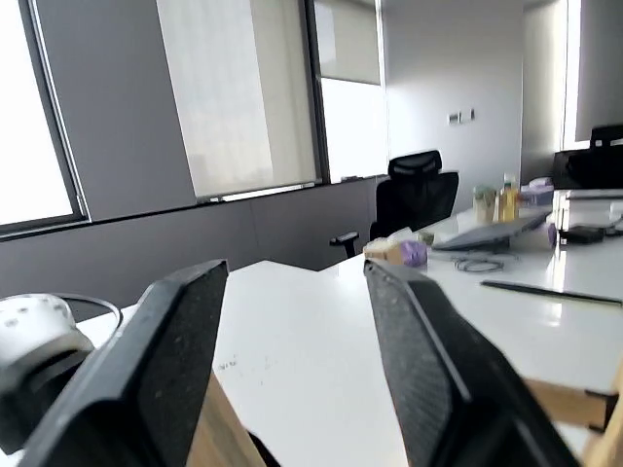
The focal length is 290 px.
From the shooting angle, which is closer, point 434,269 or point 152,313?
point 152,313

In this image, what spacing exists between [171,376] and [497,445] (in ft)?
0.214

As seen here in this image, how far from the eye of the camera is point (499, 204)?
102.2cm

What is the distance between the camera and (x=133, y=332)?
0.209 ft

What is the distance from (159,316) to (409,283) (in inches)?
2.32

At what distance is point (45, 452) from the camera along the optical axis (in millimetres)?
46

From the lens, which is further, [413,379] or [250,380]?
[250,380]

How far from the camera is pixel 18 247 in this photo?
3.263 feet

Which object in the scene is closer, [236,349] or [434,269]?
[236,349]

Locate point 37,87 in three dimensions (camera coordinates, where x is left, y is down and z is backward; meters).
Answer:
(1.009, -0.610, -1.083)

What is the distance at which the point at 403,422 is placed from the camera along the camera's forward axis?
0.073 metres

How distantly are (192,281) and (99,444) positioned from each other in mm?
37

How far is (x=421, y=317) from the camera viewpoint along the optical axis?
0.209 ft

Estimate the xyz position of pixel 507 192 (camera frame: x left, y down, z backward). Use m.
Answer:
(-0.683, -0.197, -1.010)

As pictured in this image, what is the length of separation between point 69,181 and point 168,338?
1428mm

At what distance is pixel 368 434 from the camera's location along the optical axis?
12.25 inches

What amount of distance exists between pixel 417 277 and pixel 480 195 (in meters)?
1.157

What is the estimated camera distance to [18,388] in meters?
0.160

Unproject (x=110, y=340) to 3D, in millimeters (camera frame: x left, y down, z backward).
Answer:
(42, 19, -64)

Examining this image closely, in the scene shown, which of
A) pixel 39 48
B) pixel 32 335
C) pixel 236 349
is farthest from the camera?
pixel 39 48

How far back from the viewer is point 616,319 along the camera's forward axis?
41.8cm

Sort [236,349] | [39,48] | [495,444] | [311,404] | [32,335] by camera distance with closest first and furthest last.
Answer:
[495,444] < [32,335] < [311,404] < [236,349] < [39,48]
